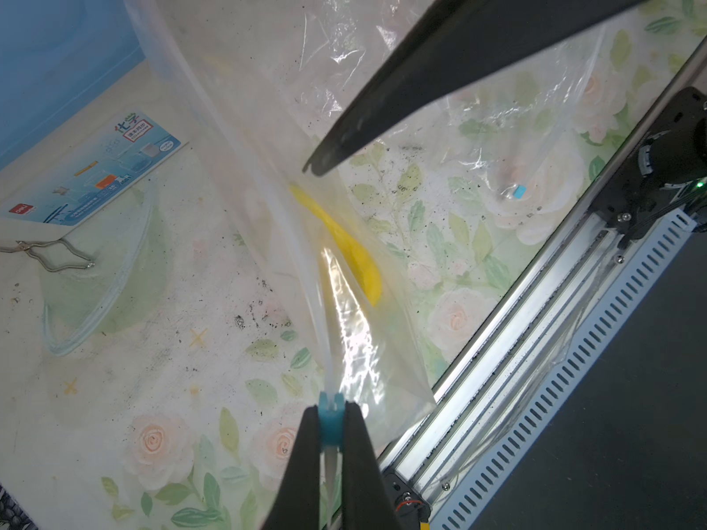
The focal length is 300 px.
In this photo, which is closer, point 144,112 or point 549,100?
point 144,112

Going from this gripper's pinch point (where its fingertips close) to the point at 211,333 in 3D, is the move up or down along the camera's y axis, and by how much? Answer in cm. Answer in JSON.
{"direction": "down", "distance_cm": 3.8}

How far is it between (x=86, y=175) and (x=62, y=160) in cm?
4.0

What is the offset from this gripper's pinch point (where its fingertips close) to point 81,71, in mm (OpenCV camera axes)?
(-214, -195, 126)

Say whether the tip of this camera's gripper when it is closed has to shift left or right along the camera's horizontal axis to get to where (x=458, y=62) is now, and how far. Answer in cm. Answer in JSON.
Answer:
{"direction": "right", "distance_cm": 3.1}

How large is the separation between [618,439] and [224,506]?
19.90 inches

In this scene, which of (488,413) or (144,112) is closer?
(144,112)

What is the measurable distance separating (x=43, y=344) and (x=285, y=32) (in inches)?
20.82

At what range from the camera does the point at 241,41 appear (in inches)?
16.08

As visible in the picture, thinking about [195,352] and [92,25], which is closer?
[92,25]

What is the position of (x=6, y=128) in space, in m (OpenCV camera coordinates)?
(-0.283, -0.104, 0.219)

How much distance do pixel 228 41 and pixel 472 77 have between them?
0.473 meters

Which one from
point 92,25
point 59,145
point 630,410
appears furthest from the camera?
point 630,410

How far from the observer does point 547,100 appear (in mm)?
417

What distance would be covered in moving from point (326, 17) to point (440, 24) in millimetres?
447

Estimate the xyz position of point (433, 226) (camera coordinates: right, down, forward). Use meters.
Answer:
(0.105, -0.049, 0.405)

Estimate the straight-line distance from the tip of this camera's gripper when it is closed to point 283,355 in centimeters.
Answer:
31.6

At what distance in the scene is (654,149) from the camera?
393 millimetres

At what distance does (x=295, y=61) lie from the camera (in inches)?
16.12

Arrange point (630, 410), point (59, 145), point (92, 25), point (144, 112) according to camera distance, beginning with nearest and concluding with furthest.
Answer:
point (92, 25), point (59, 145), point (144, 112), point (630, 410)

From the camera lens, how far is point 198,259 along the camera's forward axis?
15.51 inches

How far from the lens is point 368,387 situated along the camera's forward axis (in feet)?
0.391

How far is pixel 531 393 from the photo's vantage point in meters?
0.400

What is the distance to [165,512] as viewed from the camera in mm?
379

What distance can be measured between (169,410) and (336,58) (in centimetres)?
50.6

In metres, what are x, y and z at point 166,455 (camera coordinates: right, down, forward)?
(-0.248, 0.235, 0.382)

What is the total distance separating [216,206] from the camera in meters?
0.398
